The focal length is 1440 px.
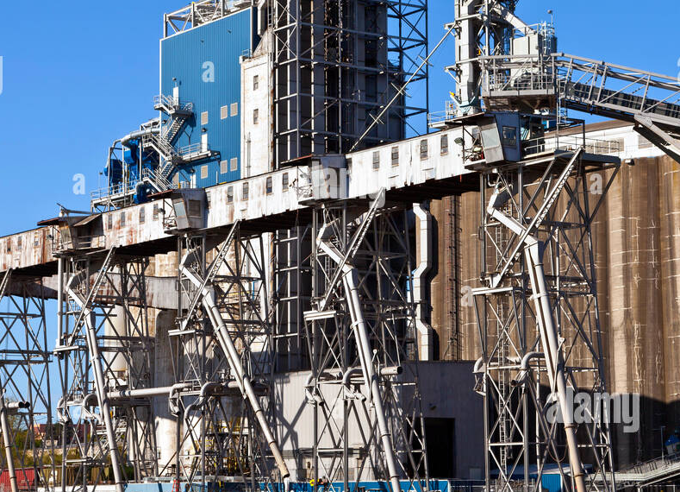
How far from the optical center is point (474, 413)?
3089 inches

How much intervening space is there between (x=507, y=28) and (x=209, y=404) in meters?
25.7

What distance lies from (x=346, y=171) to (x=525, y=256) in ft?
41.5

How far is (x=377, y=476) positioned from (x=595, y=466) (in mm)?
11826

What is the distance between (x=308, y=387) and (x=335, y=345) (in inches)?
109

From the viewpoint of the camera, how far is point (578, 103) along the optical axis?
201 ft

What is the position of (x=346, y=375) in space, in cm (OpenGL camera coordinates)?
(33, -624, -6928)

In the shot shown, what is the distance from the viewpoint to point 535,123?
63749 mm

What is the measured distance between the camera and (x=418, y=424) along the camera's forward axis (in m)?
75.4

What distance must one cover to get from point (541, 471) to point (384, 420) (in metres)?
8.52

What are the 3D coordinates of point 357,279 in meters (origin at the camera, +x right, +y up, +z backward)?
(0.83, -1.60, -69.53)

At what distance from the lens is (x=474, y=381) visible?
7887 centimetres

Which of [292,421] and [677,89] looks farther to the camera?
[292,421]

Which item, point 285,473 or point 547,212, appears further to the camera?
point 285,473

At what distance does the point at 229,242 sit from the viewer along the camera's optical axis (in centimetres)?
7750

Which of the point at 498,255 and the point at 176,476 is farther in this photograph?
the point at 176,476

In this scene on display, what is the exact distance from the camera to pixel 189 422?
78.8 metres

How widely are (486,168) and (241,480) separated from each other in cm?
2372

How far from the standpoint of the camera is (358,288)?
6941cm

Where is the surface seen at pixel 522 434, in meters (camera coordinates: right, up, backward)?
(7.52, -7.75, -59.37)

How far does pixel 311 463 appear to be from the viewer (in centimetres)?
7717
